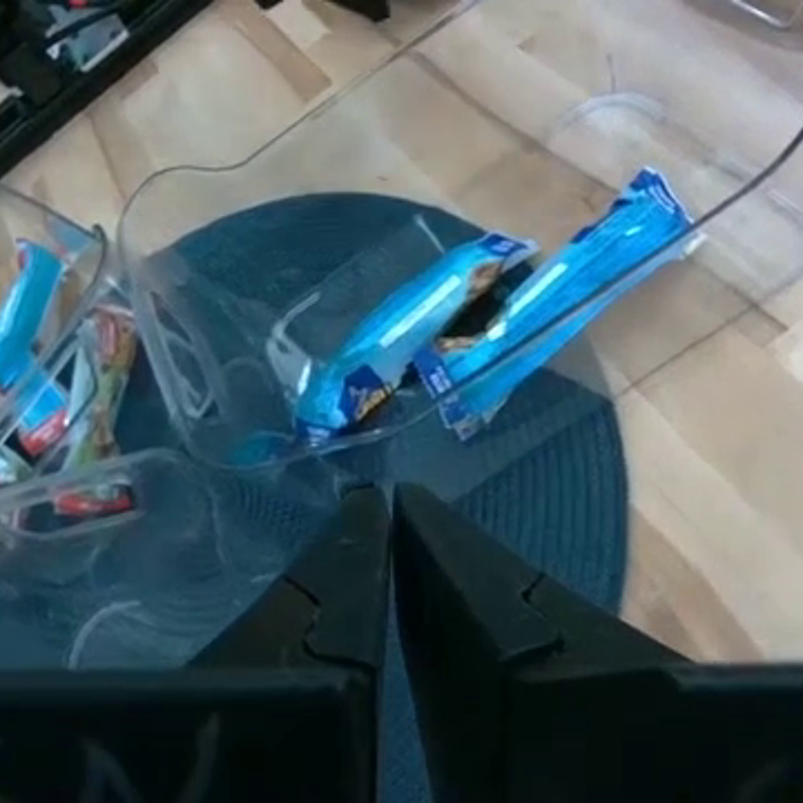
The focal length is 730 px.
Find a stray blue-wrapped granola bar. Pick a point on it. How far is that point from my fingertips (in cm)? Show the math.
Where the fingertips would meet: pixel (402, 522), depth ≈ 10.9 cm
Stray blue-wrapped granola bar: pixel (641, 235), depth ≈ 29.3 cm
Forward = object depth − fingertip depth = 29.3 − 10.9 = 18.4 cm
Right of the fingertips ≈ 11.5 cm
Down from the fingertips ≈ -8.5 cm
Straight-line distance = √(forward² + right² + down²) = √(18.4² + 11.5² + (-8.5)²) = 23.3 cm
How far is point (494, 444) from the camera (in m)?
0.302
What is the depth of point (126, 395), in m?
0.408
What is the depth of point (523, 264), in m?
0.334
